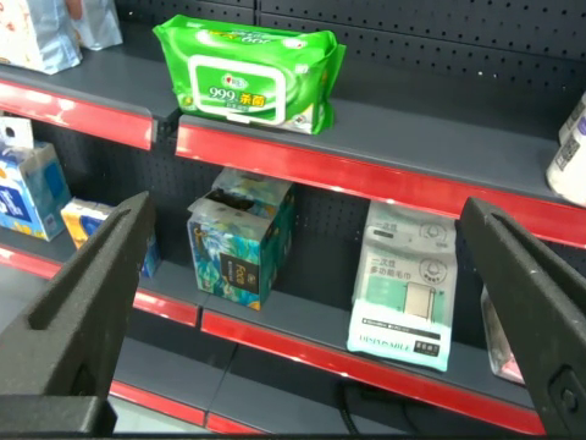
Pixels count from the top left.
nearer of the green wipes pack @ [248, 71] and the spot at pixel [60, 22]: green wipes pack @ [248, 71]
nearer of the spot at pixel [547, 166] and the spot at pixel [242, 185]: spot at pixel [547, 166]
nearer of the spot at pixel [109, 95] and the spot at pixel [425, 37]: spot at pixel [109, 95]
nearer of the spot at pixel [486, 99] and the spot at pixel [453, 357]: spot at pixel [486, 99]
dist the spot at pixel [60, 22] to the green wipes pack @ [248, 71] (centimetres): 29.2
